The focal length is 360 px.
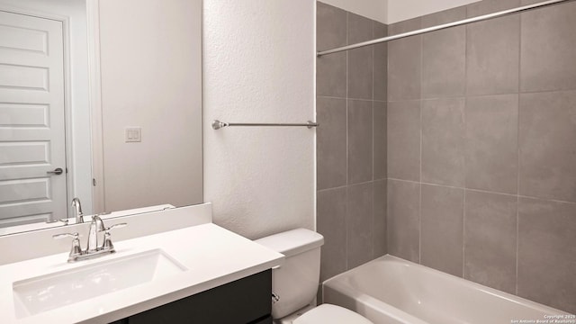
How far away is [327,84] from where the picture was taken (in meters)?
2.11

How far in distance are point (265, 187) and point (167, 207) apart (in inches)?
20.5

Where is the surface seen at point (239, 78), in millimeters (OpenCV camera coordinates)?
(-229, -397, 1713)

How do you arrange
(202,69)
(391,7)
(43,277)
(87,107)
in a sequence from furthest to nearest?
(391,7)
(202,69)
(87,107)
(43,277)

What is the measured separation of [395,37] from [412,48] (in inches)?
31.8

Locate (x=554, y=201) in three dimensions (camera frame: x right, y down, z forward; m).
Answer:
(1.38, 0.20, 1.86)

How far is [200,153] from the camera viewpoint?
161 cm

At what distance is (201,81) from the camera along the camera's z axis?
160 centimetres

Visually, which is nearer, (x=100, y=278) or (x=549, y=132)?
(x=100, y=278)

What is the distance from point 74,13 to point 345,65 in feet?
4.77

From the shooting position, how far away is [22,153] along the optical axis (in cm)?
119

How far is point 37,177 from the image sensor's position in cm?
122

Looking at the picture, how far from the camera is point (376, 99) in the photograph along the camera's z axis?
2.44m

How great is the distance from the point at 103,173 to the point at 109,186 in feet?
0.18

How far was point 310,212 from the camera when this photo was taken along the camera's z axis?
210 centimetres

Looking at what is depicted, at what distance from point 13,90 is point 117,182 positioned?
0.45m

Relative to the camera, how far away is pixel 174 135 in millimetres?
1527

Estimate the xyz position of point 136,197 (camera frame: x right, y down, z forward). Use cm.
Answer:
(-61, 14, 145)

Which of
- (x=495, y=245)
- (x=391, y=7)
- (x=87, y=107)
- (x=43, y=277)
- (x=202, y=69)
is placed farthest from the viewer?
(x=391, y=7)

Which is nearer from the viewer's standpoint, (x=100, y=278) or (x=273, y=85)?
(x=100, y=278)

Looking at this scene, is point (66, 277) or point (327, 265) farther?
point (327, 265)

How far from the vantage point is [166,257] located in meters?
1.26

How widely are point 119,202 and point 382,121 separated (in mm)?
1758
